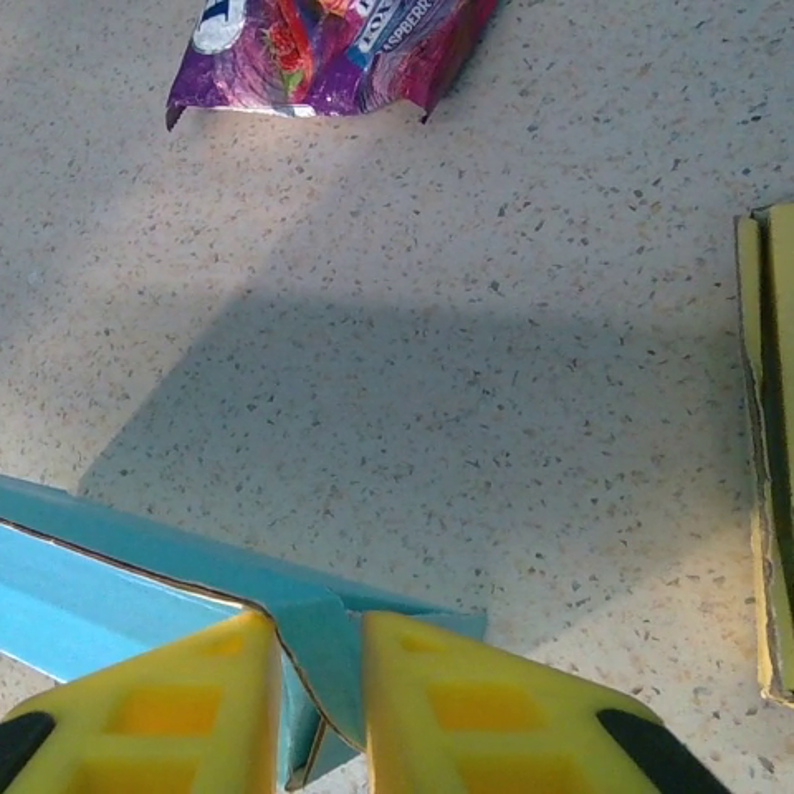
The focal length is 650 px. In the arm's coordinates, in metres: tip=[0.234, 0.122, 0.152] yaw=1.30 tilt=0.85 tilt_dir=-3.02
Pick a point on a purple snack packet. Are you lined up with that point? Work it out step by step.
Purple snack packet: pixel (265, 57)
Going straight down, the gripper lands at: (338, 641)
Gap right in the image ≈ -0.071 m
Gap up in the image ≈ 0.241 m
Image right, in the arm's axes = (cos(yaw), sin(yaw)) = (cos(1.30), sin(1.30)) = (0.267, 0.964)
Image up, in the arm's axes = (-sin(yaw), cos(yaw)) = (-0.964, 0.267)
Move = gap right × image right + gap up × image up = -0.071 × (0.267, 0.964) + 0.241 × (-0.964, 0.267) = (-0.251, -0.004) m
New position = tip + move = (0.234, 0.122) + (-0.251, -0.004) = (-0.017, 0.118) m
Length of the move = √((-0.251)² + (-0.004)²) = 0.251 m
Lined up (within 0.02 m)? 0.251 ≥ 0.02, so no
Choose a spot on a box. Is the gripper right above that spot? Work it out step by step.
Box: pixel (788, 240)
Going straight down, the gripper lands at: (338, 641)
Gap right in the image ≈ 0.096 m
Gap up in the image ≈ 0.101 m
Image right, in the arm's axes = (cos(yaw), sin(yaw)) = (cos(1.30), sin(1.30)) = (0.267, 0.964)
Image up, in the arm's axes = (-sin(yaw), cos(yaw)) = (-0.964, 0.267)
Move = gap right × image right + gap up × image up = 0.096 × (0.267, 0.964) + 0.101 × (-0.964, 0.267) = (-0.072, 0.120) m
New position = tip + move = (0.234, 0.122) + (-0.072, 0.120) = (0.162, 0.242) m
Length of the move = √((-0.072)² + 0.120²) = 0.140 m
Lined up (within 0.02 m)? 0.140 ≥ 0.02, so no
